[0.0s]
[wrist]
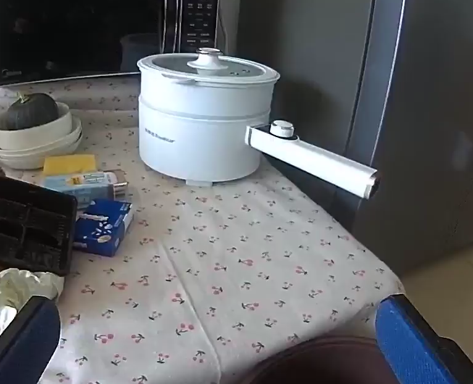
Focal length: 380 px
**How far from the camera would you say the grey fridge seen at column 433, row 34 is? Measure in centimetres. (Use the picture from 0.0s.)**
52.7

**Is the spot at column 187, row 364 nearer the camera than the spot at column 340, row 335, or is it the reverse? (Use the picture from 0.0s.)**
spot at column 187, row 364

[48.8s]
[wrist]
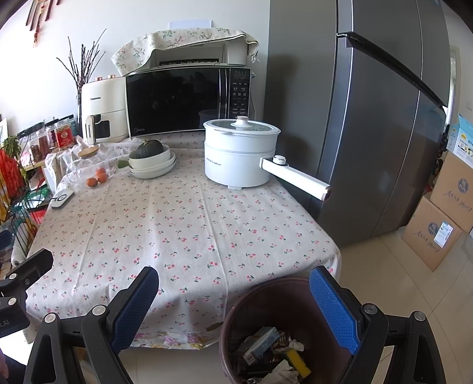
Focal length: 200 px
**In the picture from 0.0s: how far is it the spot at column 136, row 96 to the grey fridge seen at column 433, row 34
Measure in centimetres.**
58.8

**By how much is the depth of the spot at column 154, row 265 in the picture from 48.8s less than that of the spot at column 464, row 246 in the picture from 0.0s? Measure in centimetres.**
64.5

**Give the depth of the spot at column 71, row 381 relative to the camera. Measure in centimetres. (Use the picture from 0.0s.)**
27.6

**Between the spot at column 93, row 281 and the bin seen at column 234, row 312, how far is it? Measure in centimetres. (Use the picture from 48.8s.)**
27.2

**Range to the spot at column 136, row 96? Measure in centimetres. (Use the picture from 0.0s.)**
76.4

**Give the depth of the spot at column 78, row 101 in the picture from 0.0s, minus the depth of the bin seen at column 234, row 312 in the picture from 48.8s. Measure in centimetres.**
42.2

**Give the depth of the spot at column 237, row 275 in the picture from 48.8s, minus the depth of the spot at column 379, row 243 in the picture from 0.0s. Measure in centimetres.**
-42.0

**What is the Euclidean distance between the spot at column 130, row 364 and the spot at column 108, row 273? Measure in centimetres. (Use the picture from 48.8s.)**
34.4

